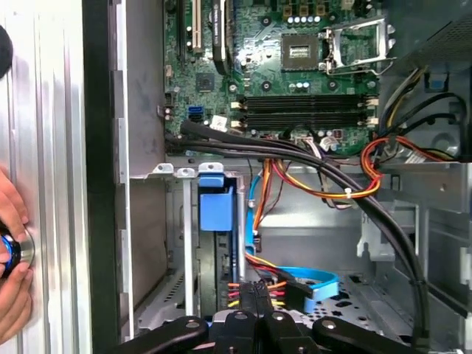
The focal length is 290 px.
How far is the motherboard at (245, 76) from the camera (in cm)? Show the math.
Real size ≈ 24.2 cm
Edges: (165, 76), (377, 77)
Apparent size = √((377 − 165)² + (77 − 76)²) = 212 px
Distance from the camera = focal length × real size / apparent size = 290 × 24.2 / 212 = 33.1 cm
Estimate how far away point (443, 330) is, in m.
0.211
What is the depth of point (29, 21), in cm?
37.2
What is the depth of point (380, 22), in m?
0.305
